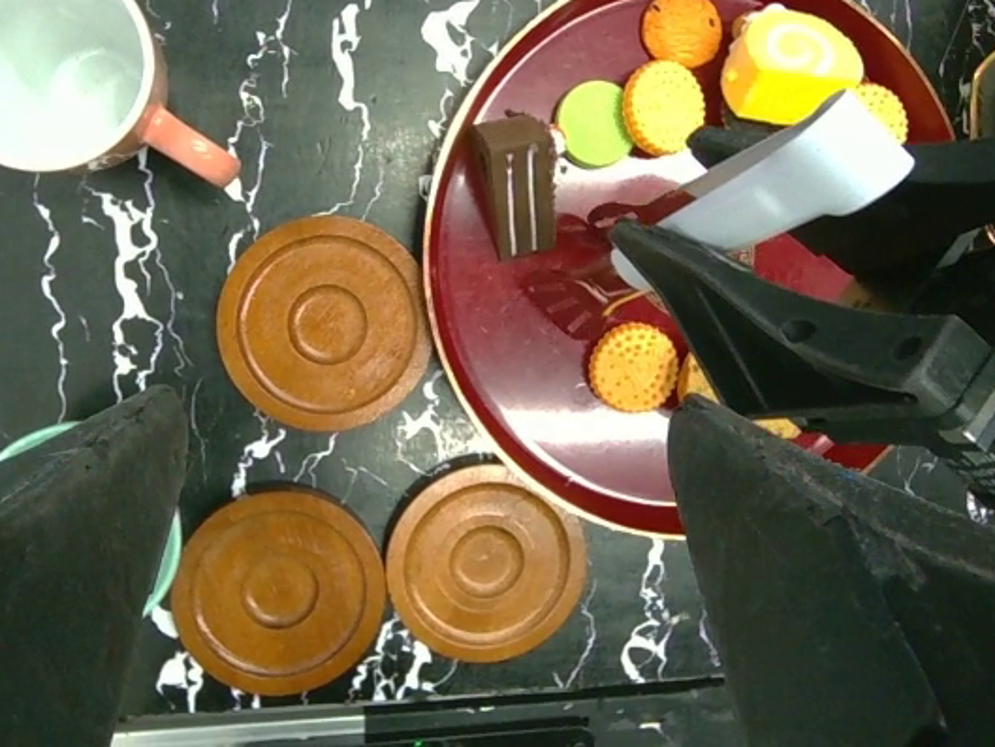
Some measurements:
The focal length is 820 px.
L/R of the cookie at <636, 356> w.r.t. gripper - Right.
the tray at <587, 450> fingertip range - 31.1 centimetres.
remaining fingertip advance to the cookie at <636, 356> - 17.0 centimetres.
